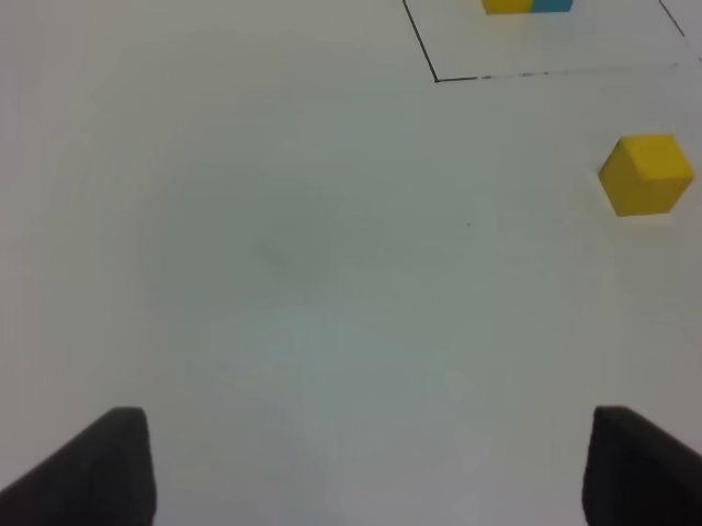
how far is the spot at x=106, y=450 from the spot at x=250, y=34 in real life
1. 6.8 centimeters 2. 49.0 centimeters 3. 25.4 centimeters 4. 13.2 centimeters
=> 2
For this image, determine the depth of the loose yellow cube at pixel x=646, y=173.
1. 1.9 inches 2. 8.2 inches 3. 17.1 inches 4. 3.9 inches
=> 3
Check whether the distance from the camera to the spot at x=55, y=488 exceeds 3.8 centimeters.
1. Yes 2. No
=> 1
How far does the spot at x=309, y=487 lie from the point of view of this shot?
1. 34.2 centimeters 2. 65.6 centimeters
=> 1
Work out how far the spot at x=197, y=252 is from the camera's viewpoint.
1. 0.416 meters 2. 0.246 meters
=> 1
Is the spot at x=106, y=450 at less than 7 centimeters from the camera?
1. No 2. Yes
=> 1
